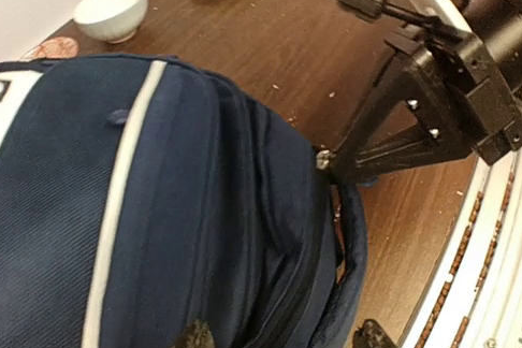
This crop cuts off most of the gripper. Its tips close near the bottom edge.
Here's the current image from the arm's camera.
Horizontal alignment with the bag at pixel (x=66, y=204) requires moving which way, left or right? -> Left
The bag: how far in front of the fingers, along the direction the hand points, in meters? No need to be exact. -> Around 0.08 m
